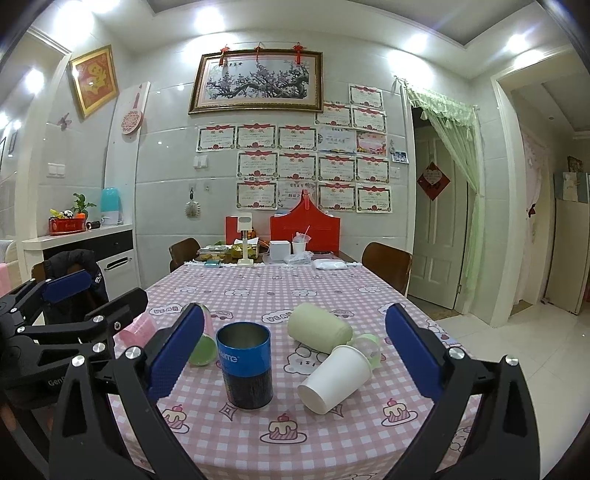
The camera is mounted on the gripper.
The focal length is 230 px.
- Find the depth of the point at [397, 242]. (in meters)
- Its depth is about 1.587 meters.
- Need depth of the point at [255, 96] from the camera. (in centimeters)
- It's 135.3 centimeters away.
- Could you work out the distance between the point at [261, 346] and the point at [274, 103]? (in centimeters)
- Approximately 156.1 centimeters.
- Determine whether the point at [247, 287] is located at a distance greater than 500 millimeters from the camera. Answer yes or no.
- yes
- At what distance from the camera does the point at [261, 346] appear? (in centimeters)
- It's about 23.0 centimeters away.
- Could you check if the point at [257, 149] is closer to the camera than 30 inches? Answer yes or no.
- no
